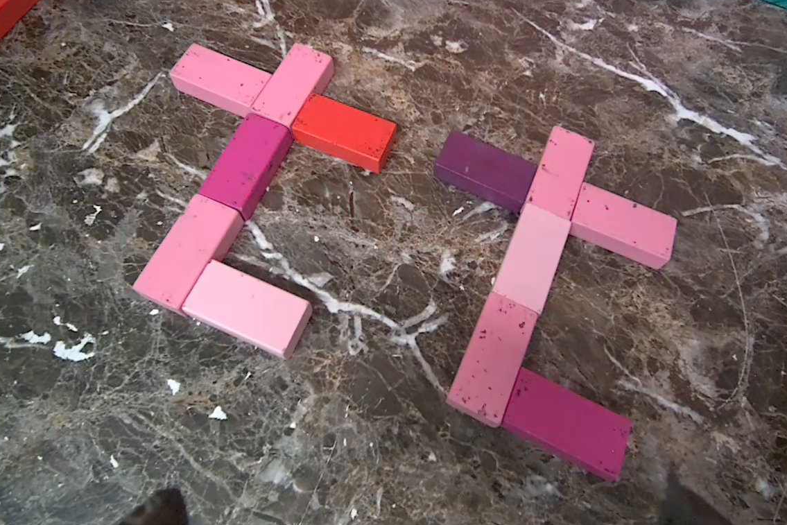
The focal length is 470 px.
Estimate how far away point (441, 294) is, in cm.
27.2
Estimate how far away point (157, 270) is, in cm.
25.2
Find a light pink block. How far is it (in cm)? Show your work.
Position in the image: (617, 225)
Edge pixels: (575, 207), (672, 246)
Apparent size = sqrt((672 - 575)^2 + (246 - 207)^2) = 105 px
True size: about 6.1 cm
Depth = focal length * true size / apparent size = 470 * 6.1 / 105 = 27.3 cm
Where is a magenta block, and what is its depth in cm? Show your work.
Position in the image: (552, 418)
Edge pixels: (510, 397), (625, 453)
Apparent size = sqrt((625 - 510)^2 + (453 - 397)^2) = 128 px
True size: about 6.1 cm
Depth = focal length * true size / apparent size = 470 * 6.1 / 128 = 22.4 cm
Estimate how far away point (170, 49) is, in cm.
32.9
